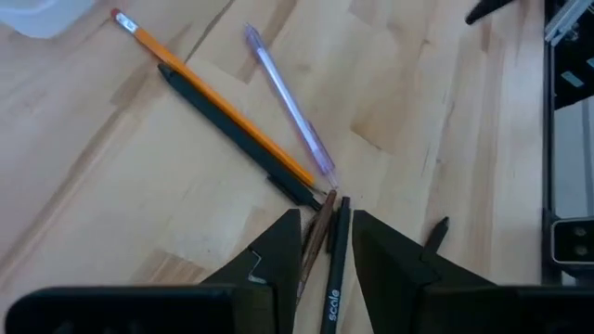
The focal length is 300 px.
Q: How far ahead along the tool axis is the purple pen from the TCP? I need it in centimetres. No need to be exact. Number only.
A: 14
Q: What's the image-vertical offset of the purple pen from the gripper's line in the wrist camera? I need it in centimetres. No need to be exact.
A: up 2
